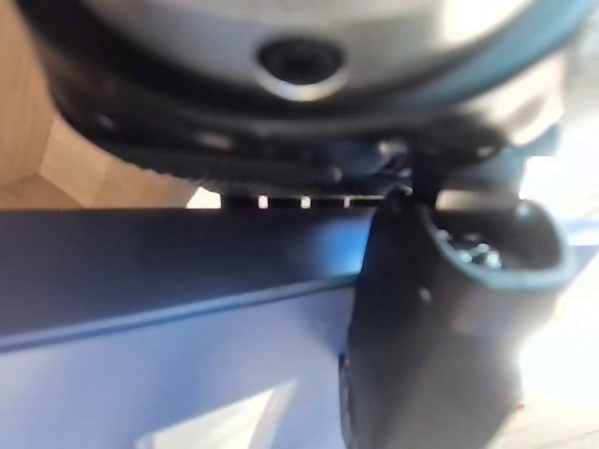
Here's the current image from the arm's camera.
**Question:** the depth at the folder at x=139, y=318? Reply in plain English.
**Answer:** About 0.058m from the camera.

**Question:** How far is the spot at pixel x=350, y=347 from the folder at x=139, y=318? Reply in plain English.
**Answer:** Estimated: 0.051m.

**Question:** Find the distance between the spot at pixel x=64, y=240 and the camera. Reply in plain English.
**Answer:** Estimated at 0.069m.

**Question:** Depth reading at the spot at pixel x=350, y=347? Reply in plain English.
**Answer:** Roughly 0.075m from the viewpoint.

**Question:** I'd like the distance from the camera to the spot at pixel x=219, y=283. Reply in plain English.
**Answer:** Close to 0.070m.

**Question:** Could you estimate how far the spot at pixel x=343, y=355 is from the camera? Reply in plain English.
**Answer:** Roughly 0.093m from the viewpoint.

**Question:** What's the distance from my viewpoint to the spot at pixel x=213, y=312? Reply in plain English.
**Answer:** Its depth is about 0.066m.

